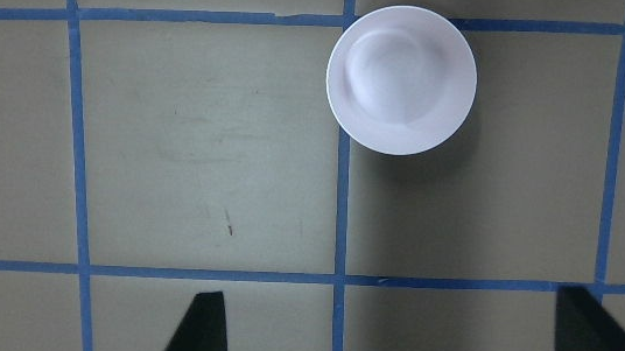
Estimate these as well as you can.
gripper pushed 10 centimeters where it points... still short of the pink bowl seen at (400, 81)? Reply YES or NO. YES.
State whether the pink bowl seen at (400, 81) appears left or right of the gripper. Right.
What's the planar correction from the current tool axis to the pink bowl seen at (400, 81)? Right 3.4 centimeters / up 4.5 centimeters.
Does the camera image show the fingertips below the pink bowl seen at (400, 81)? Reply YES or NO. YES.
